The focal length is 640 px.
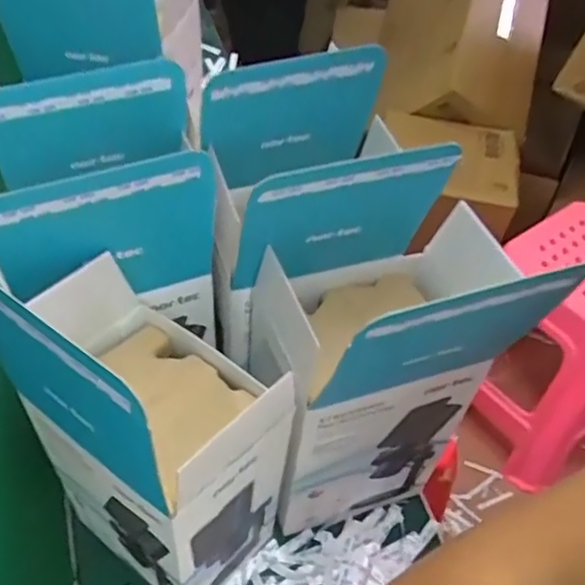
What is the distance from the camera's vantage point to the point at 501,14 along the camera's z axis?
67.72 inches

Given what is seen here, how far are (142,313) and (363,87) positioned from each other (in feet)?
0.792

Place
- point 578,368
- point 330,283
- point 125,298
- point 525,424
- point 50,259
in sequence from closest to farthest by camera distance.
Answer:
point 50,259 < point 125,298 < point 330,283 < point 578,368 < point 525,424

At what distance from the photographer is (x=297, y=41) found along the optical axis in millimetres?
2359

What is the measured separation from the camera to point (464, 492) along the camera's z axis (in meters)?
1.539

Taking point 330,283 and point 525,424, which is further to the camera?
point 525,424

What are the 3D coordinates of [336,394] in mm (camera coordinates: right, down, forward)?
(28, 68, 420)

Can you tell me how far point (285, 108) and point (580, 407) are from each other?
109.8cm

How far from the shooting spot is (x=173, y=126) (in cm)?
51.0

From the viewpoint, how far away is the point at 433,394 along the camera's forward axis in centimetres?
48.6

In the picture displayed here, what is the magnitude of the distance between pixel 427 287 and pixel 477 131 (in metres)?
1.106

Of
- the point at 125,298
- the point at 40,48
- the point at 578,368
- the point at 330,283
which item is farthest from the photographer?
the point at 578,368

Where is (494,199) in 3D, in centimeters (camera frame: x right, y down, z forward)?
(42.1, -18.7, 143.7)

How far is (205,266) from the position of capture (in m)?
0.504

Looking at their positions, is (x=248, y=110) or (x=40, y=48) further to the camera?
(x=40, y=48)

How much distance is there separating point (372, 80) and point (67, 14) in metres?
0.272

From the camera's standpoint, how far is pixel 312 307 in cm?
54.1

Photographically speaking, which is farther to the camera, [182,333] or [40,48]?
[40,48]

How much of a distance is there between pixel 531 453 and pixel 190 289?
1196mm

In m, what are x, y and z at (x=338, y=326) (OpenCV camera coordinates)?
(0.038, 0.032, 0.560)

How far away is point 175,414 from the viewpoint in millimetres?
433

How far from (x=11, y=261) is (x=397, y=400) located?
0.933 ft

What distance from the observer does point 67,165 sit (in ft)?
1.664
